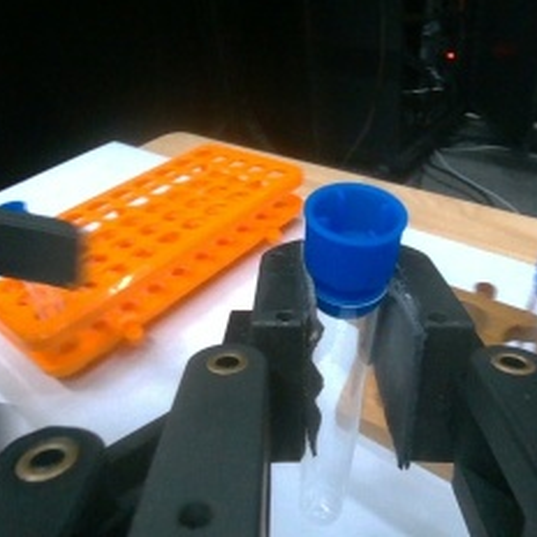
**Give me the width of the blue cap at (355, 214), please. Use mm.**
Something like 14 millimeters.

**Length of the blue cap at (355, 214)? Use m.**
I'd say 0.022 meters.

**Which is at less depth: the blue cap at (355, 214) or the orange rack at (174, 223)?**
The blue cap, it seems.

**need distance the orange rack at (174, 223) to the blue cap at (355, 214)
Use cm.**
approx 29.5 centimeters

